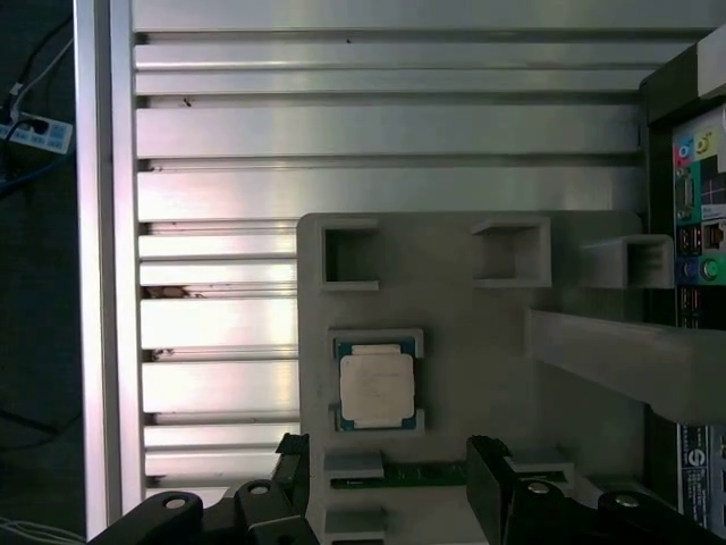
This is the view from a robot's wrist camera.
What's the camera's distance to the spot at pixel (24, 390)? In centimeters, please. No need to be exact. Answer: 108 centimeters.
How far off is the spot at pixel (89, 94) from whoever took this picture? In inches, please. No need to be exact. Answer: 11 inches.
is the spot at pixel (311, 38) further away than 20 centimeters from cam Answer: Yep.
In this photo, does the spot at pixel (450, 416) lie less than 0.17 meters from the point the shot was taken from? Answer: Nope.
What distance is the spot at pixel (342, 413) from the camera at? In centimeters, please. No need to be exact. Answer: 26 centimeters.
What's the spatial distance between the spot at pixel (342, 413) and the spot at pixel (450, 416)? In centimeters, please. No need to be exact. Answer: 7 centimeters.
